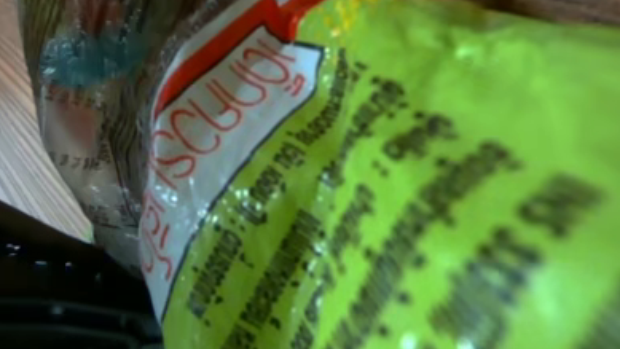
Prompt: Compared with the point at [153, 319], is the point at [273, 121] closer to the camera?
Response: yes

Prompt: Compared with the point at [367, 123], is the point at [42, 54] closer to the camera?
Response: no

Prompt: Compared with the point at [185, 161], is the point at [412, 327] closer to the camera?
Response: yes

